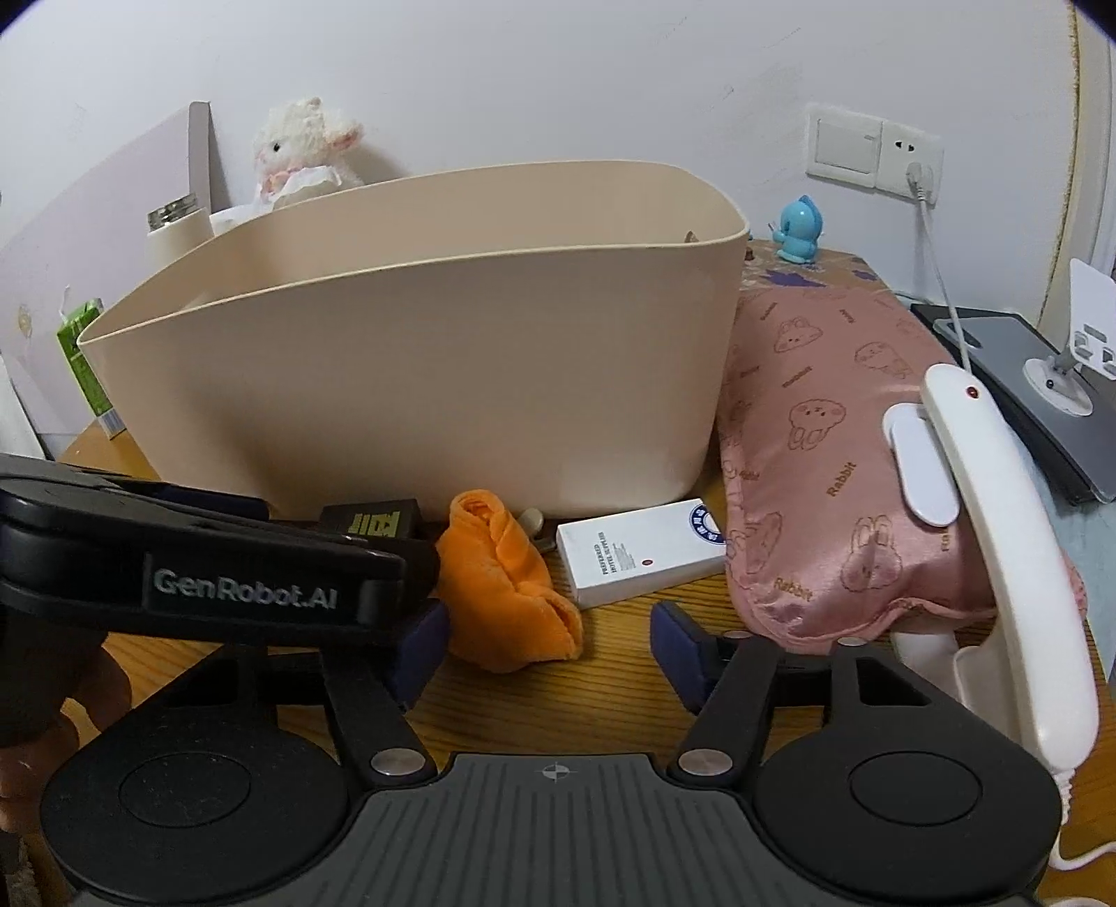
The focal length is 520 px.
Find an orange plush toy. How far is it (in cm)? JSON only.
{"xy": [509, 618], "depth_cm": 15.2}
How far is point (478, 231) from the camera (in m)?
0.30
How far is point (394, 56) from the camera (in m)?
0.42
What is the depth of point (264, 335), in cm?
13.9
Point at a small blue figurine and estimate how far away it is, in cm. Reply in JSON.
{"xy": [800, 222], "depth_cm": 42.1}
